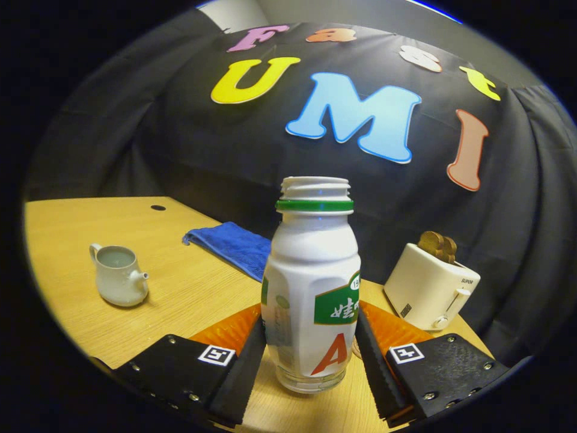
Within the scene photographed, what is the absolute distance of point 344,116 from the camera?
1.491ft

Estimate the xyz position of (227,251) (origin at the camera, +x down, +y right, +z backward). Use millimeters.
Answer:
(85, -136, -400)

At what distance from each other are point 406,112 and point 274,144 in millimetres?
414

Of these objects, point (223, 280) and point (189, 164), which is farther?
point (189, 164)

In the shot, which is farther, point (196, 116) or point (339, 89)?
point (196, 116)

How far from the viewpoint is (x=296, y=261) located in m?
0.085

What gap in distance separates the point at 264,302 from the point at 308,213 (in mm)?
62

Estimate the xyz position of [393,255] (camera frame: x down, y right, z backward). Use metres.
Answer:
(0.126, 0.293, -0.470)

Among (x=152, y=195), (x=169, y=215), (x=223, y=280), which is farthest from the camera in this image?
(x=152, y=195)

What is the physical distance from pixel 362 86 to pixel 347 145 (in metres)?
0.252

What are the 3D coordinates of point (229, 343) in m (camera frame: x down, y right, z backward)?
(0.075, -0.034, -0.077)

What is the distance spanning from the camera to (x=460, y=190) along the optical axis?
388mm

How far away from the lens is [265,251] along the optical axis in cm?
44.0

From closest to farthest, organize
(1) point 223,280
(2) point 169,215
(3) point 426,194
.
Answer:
(1) point 223,280 < (3) point 426,194 < (2) point 169,215

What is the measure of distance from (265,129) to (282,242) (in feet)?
1.750

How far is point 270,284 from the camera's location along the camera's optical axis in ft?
0.303

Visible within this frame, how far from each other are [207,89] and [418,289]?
1.014 metres

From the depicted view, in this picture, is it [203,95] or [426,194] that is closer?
[426,194]

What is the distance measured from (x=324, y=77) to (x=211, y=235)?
62.2 cm

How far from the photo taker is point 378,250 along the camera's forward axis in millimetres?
481

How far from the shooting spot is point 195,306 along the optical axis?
23.0 centimetres

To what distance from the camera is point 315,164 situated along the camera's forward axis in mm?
493

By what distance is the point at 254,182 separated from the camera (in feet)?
1.805
